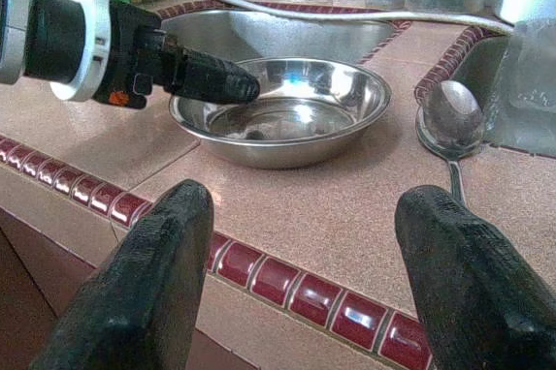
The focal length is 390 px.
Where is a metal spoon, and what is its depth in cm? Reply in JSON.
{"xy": [450, 118], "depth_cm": 24.1}
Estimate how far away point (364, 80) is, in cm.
28.0
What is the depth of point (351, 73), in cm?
29.0
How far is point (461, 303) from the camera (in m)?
0.069
